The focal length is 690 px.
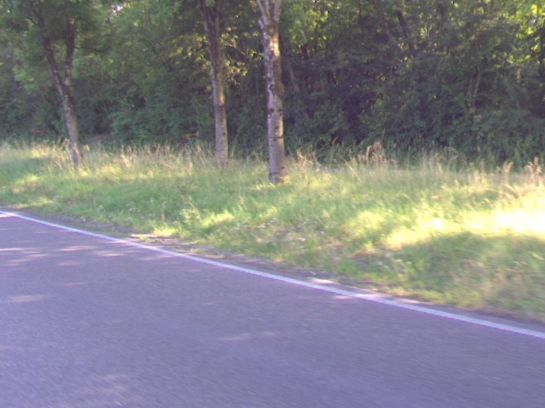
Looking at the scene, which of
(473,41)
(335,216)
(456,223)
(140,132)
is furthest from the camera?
(140,132)

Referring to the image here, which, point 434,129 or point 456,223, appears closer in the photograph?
point 456,223

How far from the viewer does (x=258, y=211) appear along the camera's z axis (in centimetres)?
1254

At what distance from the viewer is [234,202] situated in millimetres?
13398

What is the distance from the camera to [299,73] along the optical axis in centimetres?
2845

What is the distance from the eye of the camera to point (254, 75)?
30.7 metres

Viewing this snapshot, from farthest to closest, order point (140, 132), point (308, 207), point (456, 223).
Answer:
point (140, 132), point (308, 207), point (456, 223)

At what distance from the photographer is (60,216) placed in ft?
50.0

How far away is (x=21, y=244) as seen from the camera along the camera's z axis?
11.1 meters

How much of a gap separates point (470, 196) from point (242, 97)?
68.2 feet

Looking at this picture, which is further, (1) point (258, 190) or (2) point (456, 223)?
(1) point (258, 190)

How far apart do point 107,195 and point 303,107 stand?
1339 centimetres

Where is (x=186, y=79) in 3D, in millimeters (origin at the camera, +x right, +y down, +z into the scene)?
(-4363, -6369, 37453)

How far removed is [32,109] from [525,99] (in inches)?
1453

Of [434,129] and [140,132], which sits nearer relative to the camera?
[434,129]

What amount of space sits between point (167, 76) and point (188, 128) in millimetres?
4543

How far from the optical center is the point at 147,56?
40316 mm

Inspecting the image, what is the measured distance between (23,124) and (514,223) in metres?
49.0

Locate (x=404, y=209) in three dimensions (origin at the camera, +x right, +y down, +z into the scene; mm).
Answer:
(2208, 108, 11528)

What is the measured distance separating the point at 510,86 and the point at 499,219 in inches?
543

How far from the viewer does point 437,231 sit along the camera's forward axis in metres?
9.43

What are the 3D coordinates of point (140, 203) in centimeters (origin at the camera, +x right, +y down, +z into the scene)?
(-261, -4, 1513)

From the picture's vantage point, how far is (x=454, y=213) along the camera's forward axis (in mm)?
10758
